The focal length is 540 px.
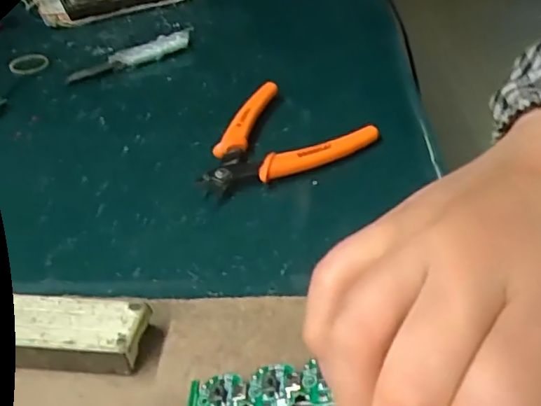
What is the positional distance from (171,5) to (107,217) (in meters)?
0.306

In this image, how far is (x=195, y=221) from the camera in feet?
1.015

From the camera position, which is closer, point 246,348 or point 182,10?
point 246,348

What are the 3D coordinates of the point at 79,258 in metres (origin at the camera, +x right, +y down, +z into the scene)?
(-0.102, 0.030, 0.288)

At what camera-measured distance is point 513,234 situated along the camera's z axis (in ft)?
0.491

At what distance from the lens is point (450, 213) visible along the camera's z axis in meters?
0.162

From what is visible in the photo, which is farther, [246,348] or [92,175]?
[92,175]

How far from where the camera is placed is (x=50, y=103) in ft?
1.365

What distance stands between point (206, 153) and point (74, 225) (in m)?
0.095

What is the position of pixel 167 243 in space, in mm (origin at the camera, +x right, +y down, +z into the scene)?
(-56, 22, 296)

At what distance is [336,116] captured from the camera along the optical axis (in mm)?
386

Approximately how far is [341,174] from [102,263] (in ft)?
0.495

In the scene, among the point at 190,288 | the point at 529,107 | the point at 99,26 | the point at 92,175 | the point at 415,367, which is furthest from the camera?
the point at 99,26

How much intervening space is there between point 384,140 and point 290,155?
0.226 ft

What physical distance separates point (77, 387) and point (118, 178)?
0.149m

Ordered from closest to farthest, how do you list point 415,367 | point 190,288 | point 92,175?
1. point 415,367
2. point 190,288
3. point 92,175

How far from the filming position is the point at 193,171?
0.347 meters

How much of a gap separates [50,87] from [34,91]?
13mm

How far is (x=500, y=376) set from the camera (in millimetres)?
128

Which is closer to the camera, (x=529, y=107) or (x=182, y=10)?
(x=529, y=107)

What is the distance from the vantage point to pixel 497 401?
0.125 metres

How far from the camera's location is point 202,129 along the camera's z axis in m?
0.375

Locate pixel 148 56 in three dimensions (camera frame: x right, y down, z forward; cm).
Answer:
(-10.2, -12.3, 45.4)
